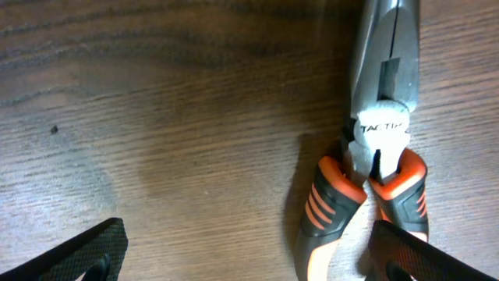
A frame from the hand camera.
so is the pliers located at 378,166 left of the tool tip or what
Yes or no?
No.
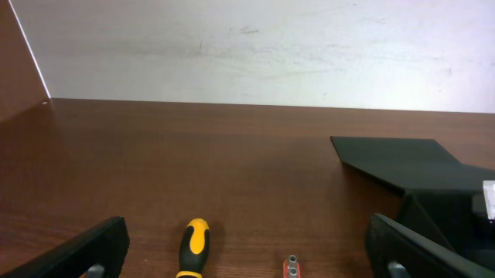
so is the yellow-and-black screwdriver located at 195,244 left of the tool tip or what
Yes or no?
Yes.
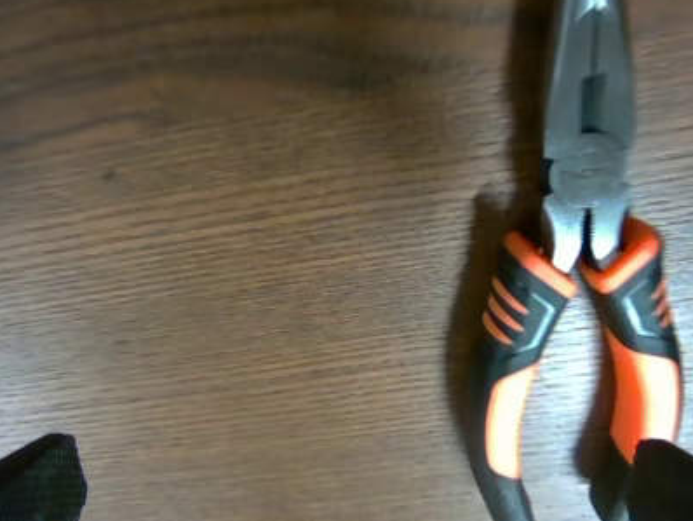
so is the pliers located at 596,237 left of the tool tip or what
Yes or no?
No.
